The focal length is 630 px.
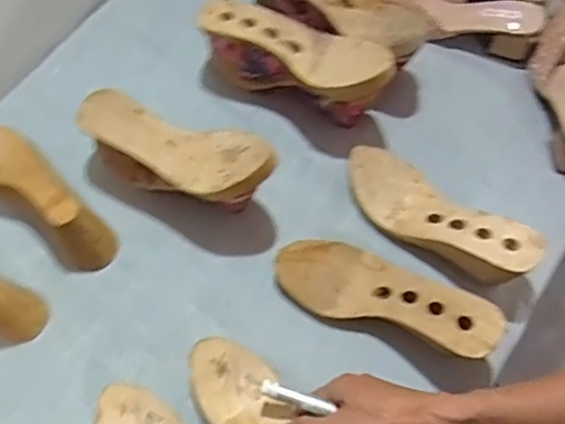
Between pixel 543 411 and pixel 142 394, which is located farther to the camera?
pixel 142 394

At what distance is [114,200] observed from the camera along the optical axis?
2.528 feet

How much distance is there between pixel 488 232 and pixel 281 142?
27.9 cm

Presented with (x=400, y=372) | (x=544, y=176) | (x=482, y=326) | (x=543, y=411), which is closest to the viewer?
(x=543, y=411)

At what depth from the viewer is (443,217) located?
722 mm

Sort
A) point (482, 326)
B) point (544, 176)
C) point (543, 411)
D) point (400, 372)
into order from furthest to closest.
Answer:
1. point (544, 176)
2. point (400, 372)
3. point (482, 326)
4. point (543, 411)

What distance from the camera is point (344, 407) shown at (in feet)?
1.867

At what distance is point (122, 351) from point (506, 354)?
43.2 centimetres

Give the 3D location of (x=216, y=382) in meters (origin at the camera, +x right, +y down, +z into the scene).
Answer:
(-0.070, 0.179, 0.665)

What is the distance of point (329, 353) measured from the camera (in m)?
0.714

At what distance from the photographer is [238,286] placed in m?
0.731

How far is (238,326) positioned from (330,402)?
0.150m

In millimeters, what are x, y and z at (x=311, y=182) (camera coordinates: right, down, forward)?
(37, -38, 793)

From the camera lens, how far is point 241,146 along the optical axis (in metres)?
0.680

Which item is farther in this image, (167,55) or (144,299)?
(167,55)

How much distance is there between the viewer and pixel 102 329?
0.713 meters

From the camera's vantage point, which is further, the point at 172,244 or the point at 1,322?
the point at 172,244

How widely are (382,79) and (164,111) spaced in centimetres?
31.5

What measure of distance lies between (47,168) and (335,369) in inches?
15.71

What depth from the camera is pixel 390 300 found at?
26.98 inches

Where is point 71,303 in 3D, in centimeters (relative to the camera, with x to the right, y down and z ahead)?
(-24.5, 10.6, 72.1)

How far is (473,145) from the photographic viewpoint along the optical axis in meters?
0.831

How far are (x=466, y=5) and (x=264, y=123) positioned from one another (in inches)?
12.98
